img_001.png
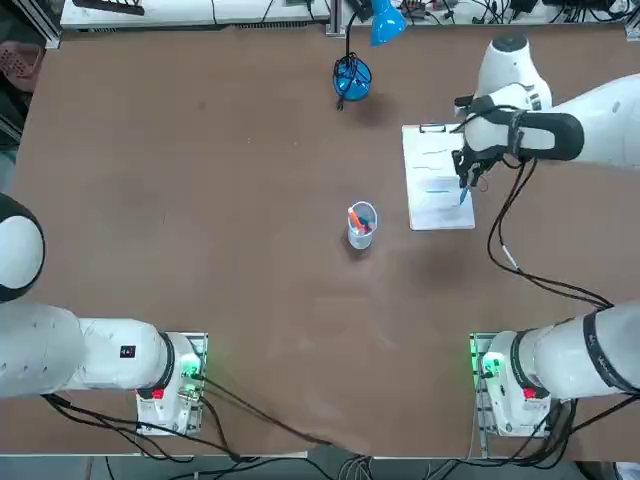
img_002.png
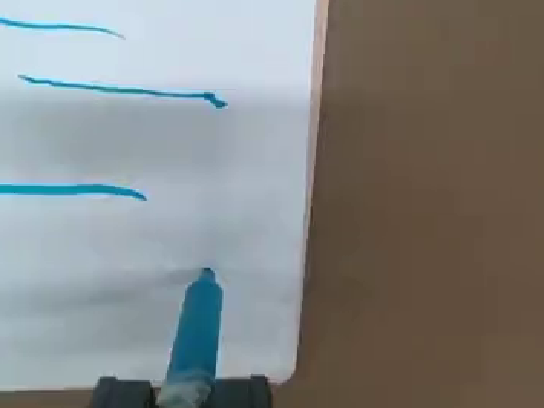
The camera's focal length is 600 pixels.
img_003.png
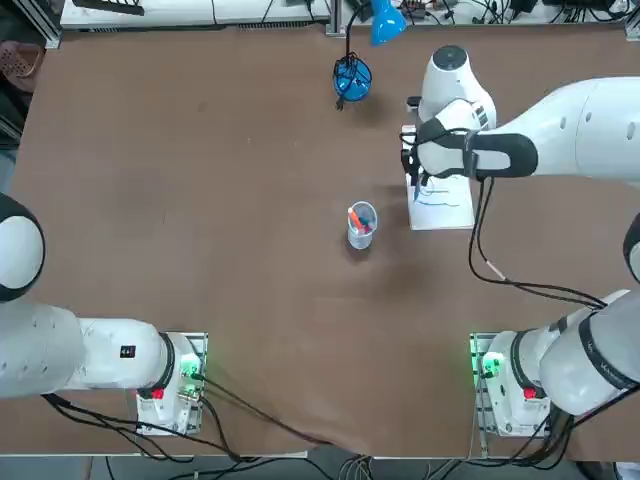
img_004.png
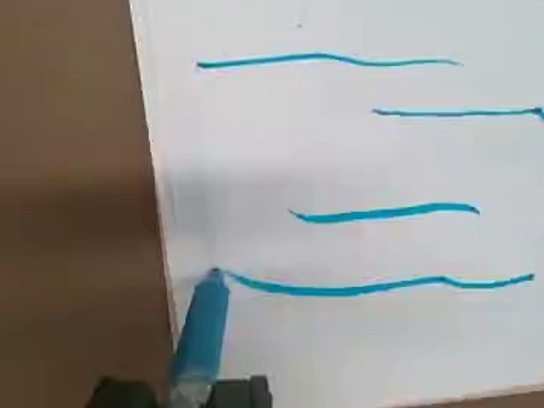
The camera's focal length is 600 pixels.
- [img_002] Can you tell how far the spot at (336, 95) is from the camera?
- I'd say 25.7cm.
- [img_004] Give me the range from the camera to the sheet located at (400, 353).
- 29.7cm, roughly.
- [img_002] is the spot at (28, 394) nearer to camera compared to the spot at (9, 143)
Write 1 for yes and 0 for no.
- 0
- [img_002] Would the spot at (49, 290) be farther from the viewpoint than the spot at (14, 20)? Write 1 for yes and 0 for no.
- 1
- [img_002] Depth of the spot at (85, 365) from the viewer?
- Depth: 27.8cm.
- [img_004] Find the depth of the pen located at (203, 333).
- 19.5cm, roughly.
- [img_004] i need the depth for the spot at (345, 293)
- 28.5cm from the camera.
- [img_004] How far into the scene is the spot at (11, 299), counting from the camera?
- The camera is 26.0cm from the spot at (11, 299).
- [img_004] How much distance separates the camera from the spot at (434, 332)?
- It's 29.7cm away.
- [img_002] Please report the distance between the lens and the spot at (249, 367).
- I'd estimate 29.3cm.
